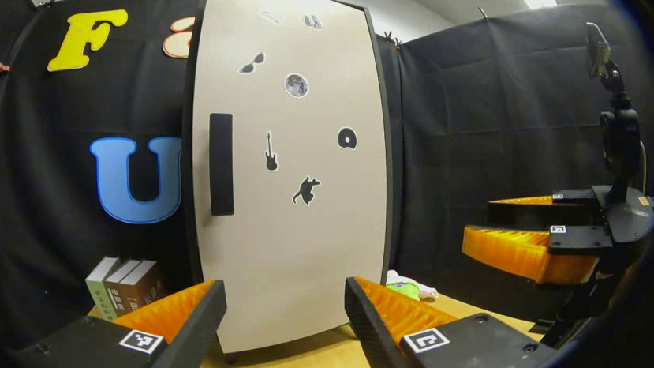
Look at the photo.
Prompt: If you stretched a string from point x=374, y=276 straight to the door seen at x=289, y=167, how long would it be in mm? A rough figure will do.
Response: 327

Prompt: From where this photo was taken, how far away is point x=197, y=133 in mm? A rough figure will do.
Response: 317

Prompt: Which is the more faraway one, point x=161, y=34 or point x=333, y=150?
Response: point x=161, y=34

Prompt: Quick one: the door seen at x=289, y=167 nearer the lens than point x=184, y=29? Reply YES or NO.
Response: YES.

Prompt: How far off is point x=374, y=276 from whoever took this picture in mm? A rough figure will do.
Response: 515

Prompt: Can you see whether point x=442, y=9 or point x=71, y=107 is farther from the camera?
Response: point x=442, y=9

